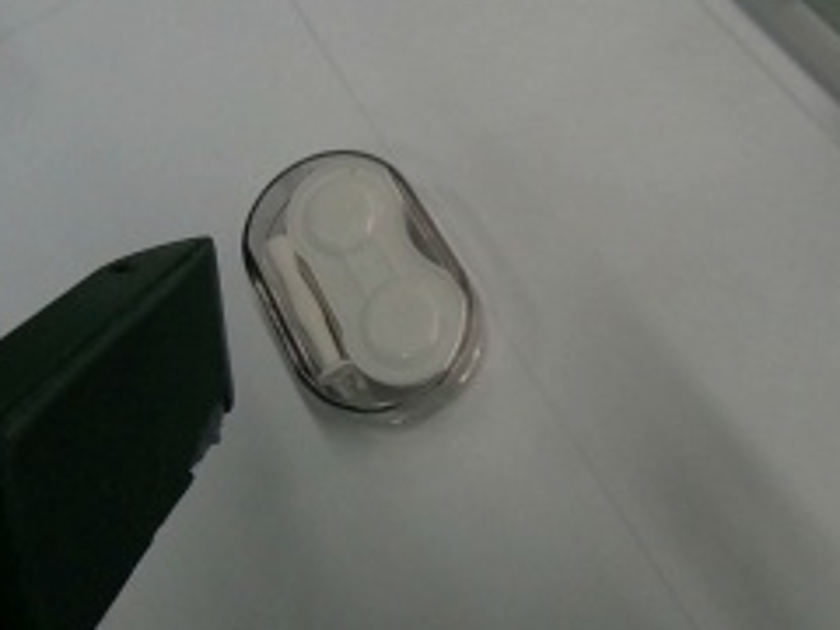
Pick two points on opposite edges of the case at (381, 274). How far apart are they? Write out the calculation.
Real size: about 4.2 cm
Opposite edges: (278, 336), (444, 237)
Apparent size = sqrt((444 - 278)^2 + (336 - 237)^2) = 193 px
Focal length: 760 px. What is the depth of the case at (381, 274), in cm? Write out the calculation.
Distance = focal length * real size / apparent size = 760 * 4.2 / 193 = 16.5 cm
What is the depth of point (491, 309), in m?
0.18
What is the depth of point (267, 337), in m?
0.18
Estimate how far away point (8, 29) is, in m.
0.23
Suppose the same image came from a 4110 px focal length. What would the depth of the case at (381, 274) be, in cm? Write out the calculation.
Distance = focal length * real size / apparent size = 4110 * 4.2 / 193 = 89.4 cm
